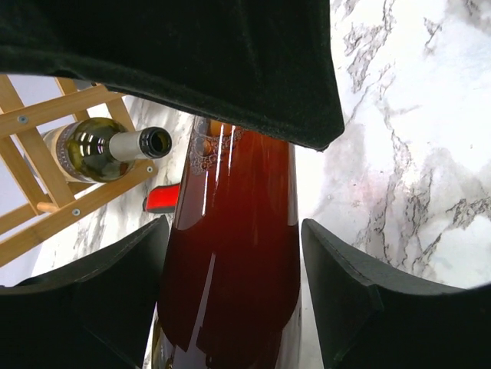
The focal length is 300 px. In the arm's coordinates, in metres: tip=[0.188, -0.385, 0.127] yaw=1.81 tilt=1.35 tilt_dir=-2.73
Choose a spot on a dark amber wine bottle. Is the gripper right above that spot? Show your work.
Dark amber wine bottle: pixel (229, 305)
Spot straight below the gripper: (234, 226)
Error right in the image: about 0.016 m
Error up in the image: about -0.038 m
Image right, in the arm's axes = (cos(yaw), sin(yaw)) = (cos(1.81), sin(1.81)) = (-0.237, 0.972)
Image up, in the arm's axes = (-sin(yaw), cos(yaw)) = (-0.972, -0.237)
Move = error right * image right + error up * image up = 0.016 * (-0.237, 0.972) + (-0.038) * (-0.972, -0.237) = (0.033, 0.025) m
New position = tip + move = (0.188, -0.385) + (0.033, 0.025) = (0.221, -0.360) m
Distance to move = sqrt(0.033^2 + 0.025^2) = 0.041 m
Lined up (within 0.02 m)? 0.041 >= 0.02, so no
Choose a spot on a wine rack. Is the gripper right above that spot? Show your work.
Wine rack: pixel (19, 119)
Spot straight below the gripper: (234, 226)
Error right in the image: about -0.223 m
Error up in the image: about 0.132 m
Image right, in the arm's axes = (cos(yaw), sin(yaw)) = (cos(1.81), sin(1.81)) = (-0.237, 0.972)
Image up, in the arm's axes = (-sin(yaw), cos(yaw)) = (-0.972, -0.237)
Move = error right * image right + error up * image up = -0.223 * (-0.237, 0.972) + 0.132 * (-0.972, -0.237) = (-0.075, -0.248) m
New position = tip + move = (0.188, -0.385) + (-0.075, -0.248) = (0.113, -0.633) m
Distance to move = sqrt((-0.075)^2 + (-0.248)^2) = 0.259 m
Lined up (within 0.02 m)? 0.259 >= 0.02, so no
